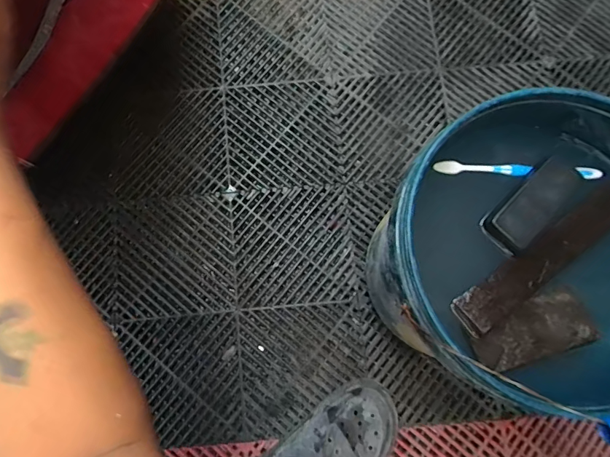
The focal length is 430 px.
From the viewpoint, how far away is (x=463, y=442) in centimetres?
70.2

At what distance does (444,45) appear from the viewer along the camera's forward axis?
84.1 cm

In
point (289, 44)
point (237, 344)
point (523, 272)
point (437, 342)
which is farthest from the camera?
point (289, 44)

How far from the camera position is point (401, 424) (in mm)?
695

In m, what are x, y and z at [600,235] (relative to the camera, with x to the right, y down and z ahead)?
(0.319, 0.007, 0.489)

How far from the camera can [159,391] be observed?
0.677 metres

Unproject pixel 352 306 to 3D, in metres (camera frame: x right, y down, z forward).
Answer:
(0.077, 0.129, 0.722)

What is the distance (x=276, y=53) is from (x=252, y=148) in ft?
0.634

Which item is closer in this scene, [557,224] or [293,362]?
[557,224]

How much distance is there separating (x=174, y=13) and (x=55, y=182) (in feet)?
1.270

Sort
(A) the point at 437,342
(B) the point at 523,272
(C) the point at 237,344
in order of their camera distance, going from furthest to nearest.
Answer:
(C) the point at 237,344 → (B) the point at 523,272 → (A) the point at 437,342

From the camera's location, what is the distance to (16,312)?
246 millimetres

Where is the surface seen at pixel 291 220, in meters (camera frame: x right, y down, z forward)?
(-0.024, -0.013, 0.745)

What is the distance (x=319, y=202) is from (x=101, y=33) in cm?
41.3

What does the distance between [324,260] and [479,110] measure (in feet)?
1.209

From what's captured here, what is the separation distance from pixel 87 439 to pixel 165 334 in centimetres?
44.2

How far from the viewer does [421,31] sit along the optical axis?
0.845 meters

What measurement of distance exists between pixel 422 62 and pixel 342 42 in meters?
0.155

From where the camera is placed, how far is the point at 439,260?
1.678 feet

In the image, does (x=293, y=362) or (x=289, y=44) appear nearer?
(x=293, y=362)

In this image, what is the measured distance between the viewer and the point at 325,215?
2.465 feet

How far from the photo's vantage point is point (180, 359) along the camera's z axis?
2.261 feet
